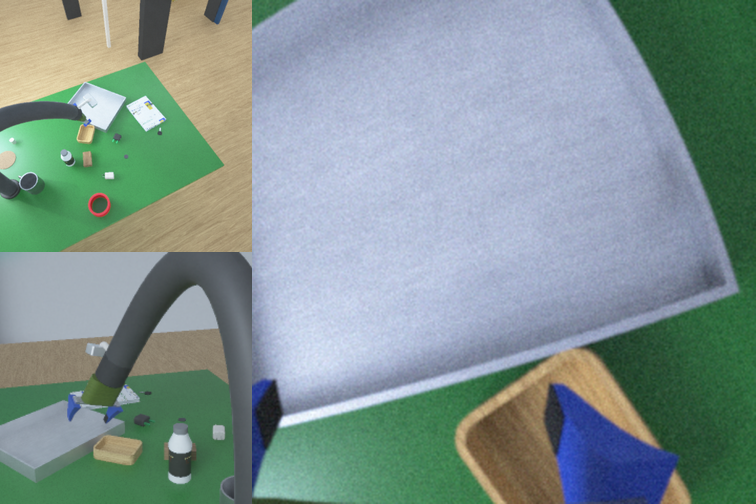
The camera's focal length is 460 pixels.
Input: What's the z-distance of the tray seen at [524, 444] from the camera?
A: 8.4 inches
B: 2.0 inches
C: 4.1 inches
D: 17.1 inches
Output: A: 8.4 inches
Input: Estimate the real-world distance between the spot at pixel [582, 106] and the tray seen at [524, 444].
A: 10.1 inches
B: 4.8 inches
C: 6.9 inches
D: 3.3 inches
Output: C: 6.9 inches
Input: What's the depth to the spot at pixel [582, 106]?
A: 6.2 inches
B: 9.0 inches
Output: B: 9.0 inches
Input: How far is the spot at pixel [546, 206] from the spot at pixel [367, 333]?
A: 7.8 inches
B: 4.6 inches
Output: B: 4.6 inches
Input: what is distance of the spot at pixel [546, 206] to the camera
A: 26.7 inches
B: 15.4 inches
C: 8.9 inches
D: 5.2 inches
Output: C: 8.9 inches
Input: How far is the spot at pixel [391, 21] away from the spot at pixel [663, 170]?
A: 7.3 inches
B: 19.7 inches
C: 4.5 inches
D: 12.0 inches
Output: A: 7.3 inches
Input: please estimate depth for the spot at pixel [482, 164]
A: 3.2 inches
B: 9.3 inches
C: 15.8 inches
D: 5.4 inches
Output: B: 9.3 inches
